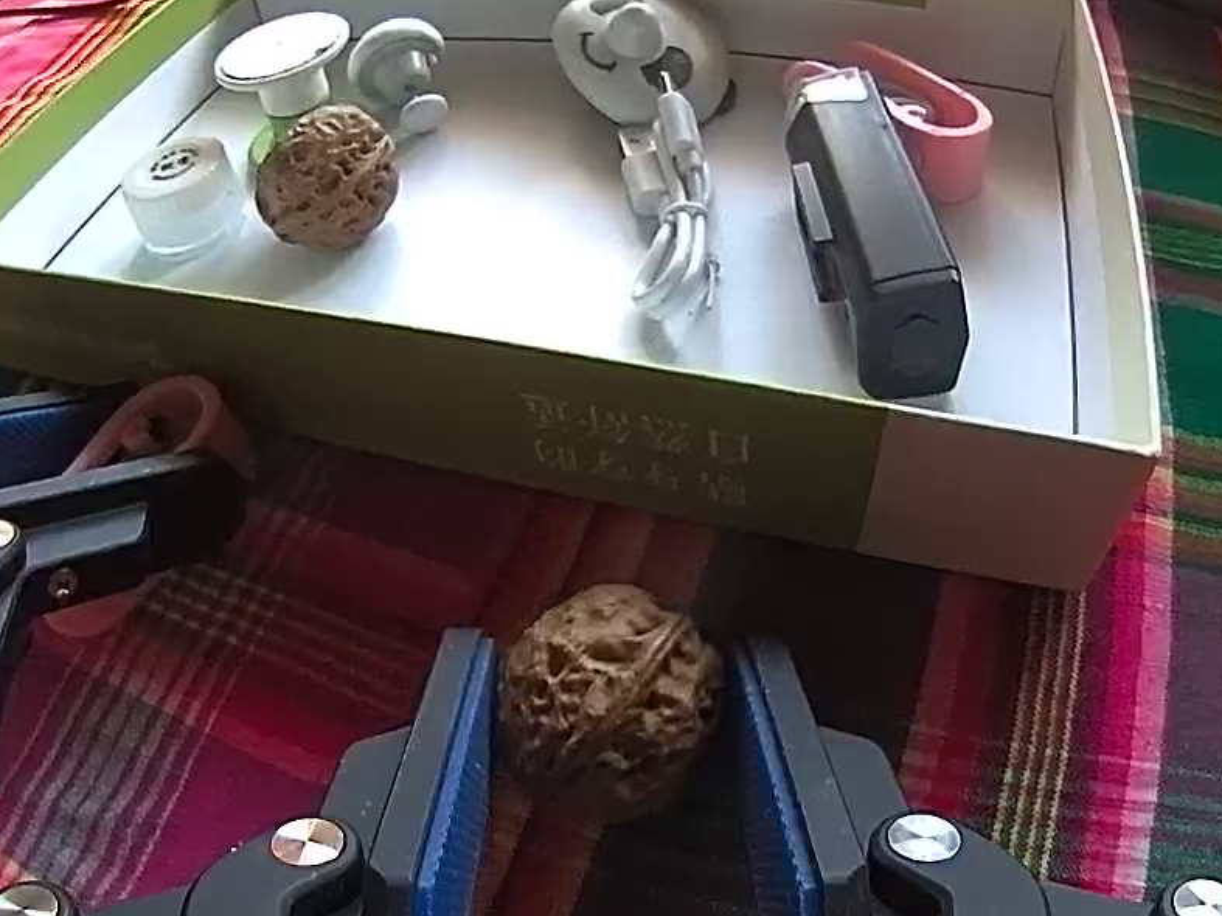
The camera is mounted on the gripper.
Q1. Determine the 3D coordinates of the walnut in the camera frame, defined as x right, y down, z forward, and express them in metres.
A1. (0.001, 0.035, 0.107)

